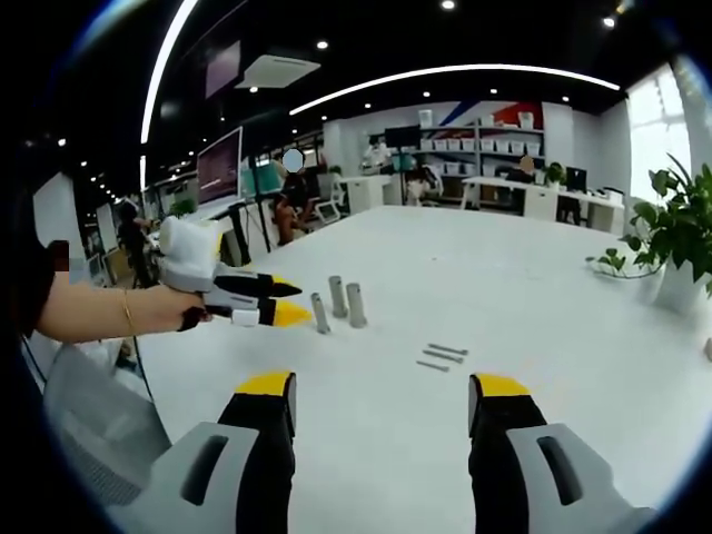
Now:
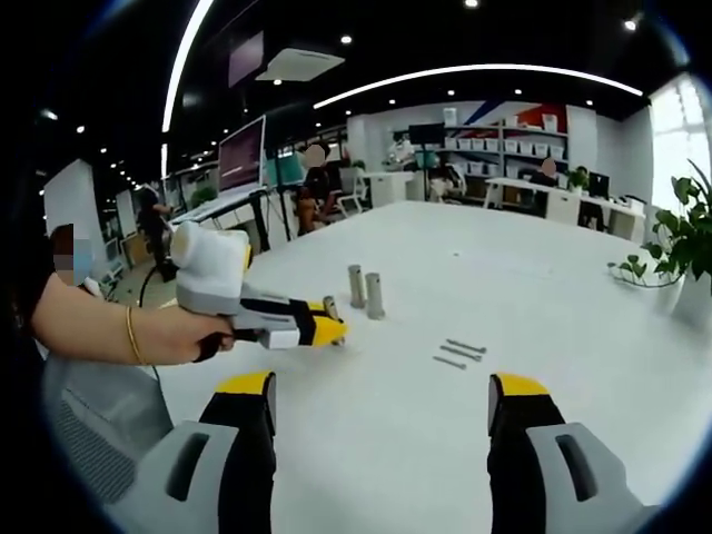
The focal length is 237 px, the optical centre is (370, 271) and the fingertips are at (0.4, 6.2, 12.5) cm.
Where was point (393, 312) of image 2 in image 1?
[373, 318]
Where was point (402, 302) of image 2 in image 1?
[381, 307]
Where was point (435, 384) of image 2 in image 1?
[418, 387]
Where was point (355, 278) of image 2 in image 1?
[336, 289]
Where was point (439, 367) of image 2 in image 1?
[421, 371]
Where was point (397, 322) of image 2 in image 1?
[379, 329]
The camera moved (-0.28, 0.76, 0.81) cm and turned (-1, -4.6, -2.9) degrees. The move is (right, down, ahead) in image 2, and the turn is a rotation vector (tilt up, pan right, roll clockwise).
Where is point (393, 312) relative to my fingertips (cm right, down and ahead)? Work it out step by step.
Match in image 1: (373, 318)
Lens distortion: small
With the camera's turn undone = (373, 318) rotated by (1, 4.6, 2.9) degrees = (390, 314)
Parallax in x = 390 - 393 = -3 px, too small to triangulate
Depth ≈ 34.3 cm
Right of the camera = (x - centre x) · depth / focal length = (393 - 370) · 34.3 / 237 = 3.3 cm
Down from the camera = (y - centre y) · depth / focal length = (312 - 271) · 34.3 / 237 = 5.9 cm
Offset = (right, down, depth) - fingertips = (3.3, 5.9, 34.3) - (0.4, 6.2, 12.5) = (2.9, -0.3, 21.8) cm
Would closing now pinch that exact spot? no
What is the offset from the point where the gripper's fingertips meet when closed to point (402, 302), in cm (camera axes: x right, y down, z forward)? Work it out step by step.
Match in image 1: (381, 307)
Lens distortion: small
With the camera's turn undone = (381, 307) rotated by (1, 4.6, 2.9) degrees = (398, 304)
Parallax in x = 398 - 402 = -4 px, too small to triangulate
Depth ≈ 36.4 cm
Right of the camera = (x - centre x) · depth / focal length = (402 - 370) · 36.4 / 237 = 4.9 cm
Down from the camera = (y - centre y) · depth / focal length = (302 - 271) · 36.4 / 237 = 4.8 cm
Offset = (right, down, depth) - fingertips = (4.9, 4.8, 36.4) - (0.4, 6.2, 12.5) = (4.5, -1.4, 23.9) cm
Would closing now pinch that exact spot? no
